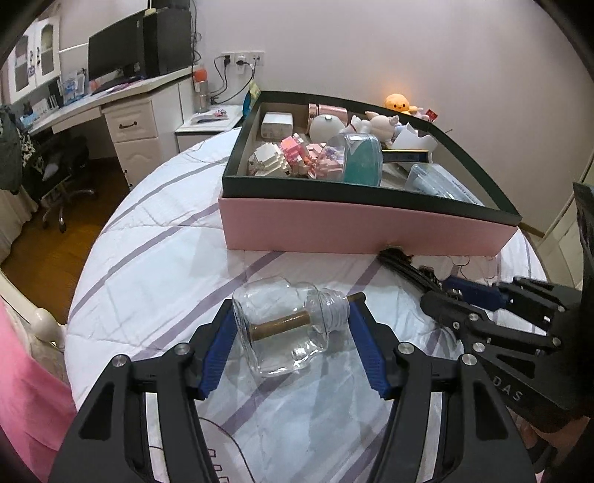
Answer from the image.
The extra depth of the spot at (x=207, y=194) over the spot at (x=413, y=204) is 0.060 meters.
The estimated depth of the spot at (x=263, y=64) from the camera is 0.971 meters.
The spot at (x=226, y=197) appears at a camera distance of 0.128 meters.
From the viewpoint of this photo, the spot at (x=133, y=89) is 0.602 meters away.
